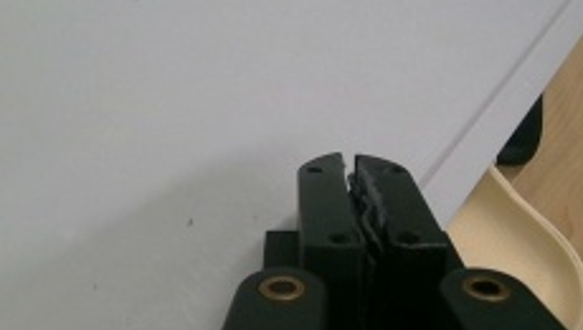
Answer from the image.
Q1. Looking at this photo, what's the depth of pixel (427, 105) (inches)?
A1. ~5 inches.

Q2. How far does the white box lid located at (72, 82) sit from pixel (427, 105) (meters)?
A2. ~0.08 meters.

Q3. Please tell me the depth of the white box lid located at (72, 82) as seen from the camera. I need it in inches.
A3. ~4 inches.

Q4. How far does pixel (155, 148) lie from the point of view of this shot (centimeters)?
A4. ~11 centimeters.

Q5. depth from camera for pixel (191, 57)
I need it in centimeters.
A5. ~12 centimeters.

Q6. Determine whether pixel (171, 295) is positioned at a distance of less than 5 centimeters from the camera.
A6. No.

